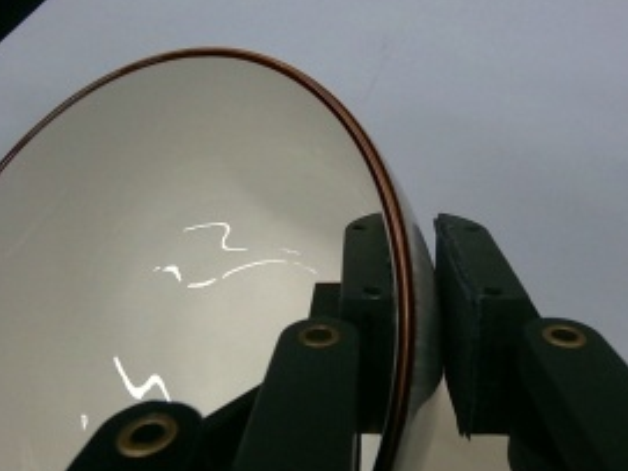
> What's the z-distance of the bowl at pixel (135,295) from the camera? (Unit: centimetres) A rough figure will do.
15 cm
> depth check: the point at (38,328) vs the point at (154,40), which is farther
The point at (154,40)
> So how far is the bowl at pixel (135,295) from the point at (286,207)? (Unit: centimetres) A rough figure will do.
5 cm
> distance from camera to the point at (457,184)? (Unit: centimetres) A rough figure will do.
24 cm
